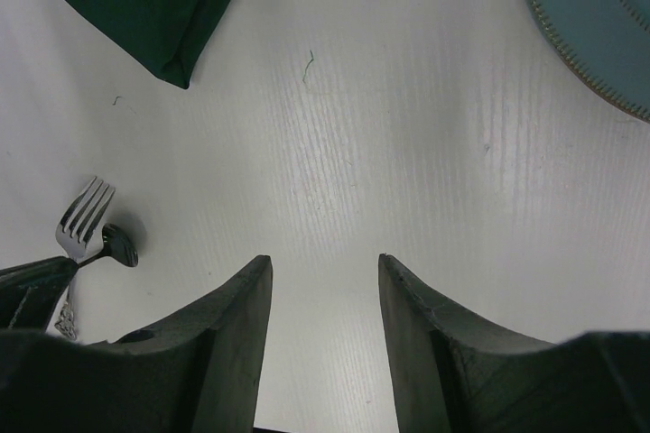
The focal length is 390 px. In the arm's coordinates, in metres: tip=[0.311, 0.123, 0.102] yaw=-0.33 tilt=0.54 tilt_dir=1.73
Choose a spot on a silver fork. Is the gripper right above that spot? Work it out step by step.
Silver fork: at (86, 211)
Going straight down, the gripper lands at: (368, 184)
Error right in the image ≈ -0.214 m
Error up in the image ≈ -0.038 m
Image right, in the arm's axes = (cos(yaw), sin(yaw)) = (cos(-0.33), sin(-0.33)) = (0.946, -0.324)
Image up, in the arm's axes = (-sin(yaw), cos(yaw)) = (0.324, 0.946)
Move = error right × image right + error up × image up = -0.214 × (0.946, -0.324) + (-0.038) × (0.324, 0.946) = (-0.215, 0.033) m
Goal = tip + move = (0.311, 0.123) + (-0.215, 0.033) = (0.096, 0.156) m
Length of the move = √((-0.215)² + 0.033²) = 0.218 m
Lined up (within 0.02 m)? 0.218 ≥ 0.02, so no
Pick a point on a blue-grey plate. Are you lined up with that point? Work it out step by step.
Blue-grey plate: at (634, 44)
Going straight down, the gripper lands at: (368, 184)
Error right in the image ≈ 0.110 m
Error up in the image ≈ 0.078 m
Image right, in the arm's axes = (cos(yaw), sin(yaw)) = (cos(-0.33), sin(-0.33)) = (0.946, -0.324)
Image up, in the arm's axes = (-sin(yaw), cos(yaw)) = (0.324, 0.946)
Move = error right × image right + error up × image up = 0.110 × (0.946, -0.324) + 0.078 × (0.324, 0.946) = (0.129, 0.038) m
Goal = tip + move = (0.311, 0.123) + (0.129, 0.038) = (0.440, 0.161) m
Length of the move = √(0.129² + 0.038²) = 0.134 m
Lined up (within 0.02 m)? 0.134 ≥ 0.02, so no
